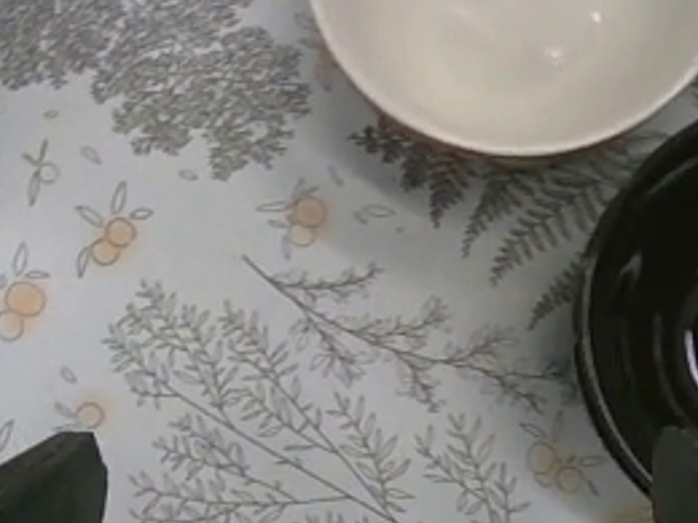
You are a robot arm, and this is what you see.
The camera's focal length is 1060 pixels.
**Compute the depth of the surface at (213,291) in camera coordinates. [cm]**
33.3cm

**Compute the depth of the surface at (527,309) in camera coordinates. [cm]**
32.4cm

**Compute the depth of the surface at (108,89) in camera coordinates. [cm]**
34.8cm

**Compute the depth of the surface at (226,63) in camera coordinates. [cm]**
34.7cm

